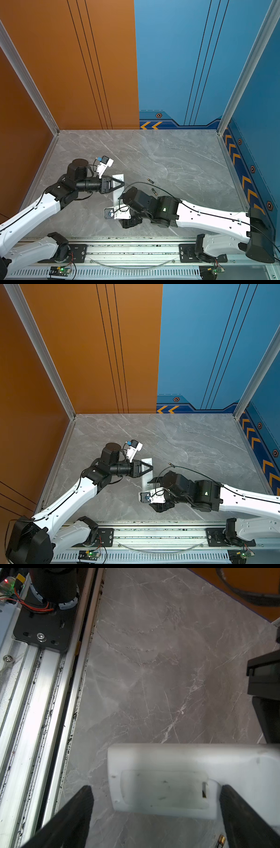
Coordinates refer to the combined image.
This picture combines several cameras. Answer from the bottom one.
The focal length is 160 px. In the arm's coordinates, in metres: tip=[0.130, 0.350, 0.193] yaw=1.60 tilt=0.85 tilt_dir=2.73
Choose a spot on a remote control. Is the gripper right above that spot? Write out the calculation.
Remote control: pixel (243, 774)
Going straight down, the gripper lands at: (152, 790)
Offset right in the picture ≈ 0.047 m
Offset up in the picture ≈ 0.010 m
Picture right, in the arm's axes = (cos(yaw), sin(yaw)) = (cos(1.60), sin(1.60)) = (-0.029, 1.000)
Picture up, in the arm's axes = (-sin(yaw), cos(yaw)) = (-1.000, -0.029)
Move = offset right × picture right + offset up × picture up = 0.047 × (-0.029, 1.000) + 0.010 × (-1.000, -0.029) = (-0.011, 0.047) m
New position = tip + move = (0.130, 0.350) + (-0.011, 0.047) = (0.119, 0.397) m
Length of the move = √((-0.011)² + 0.047²) = 0.048 m
Lined up (within 0.02 m)? 0.048 ≥ 0.02, so no
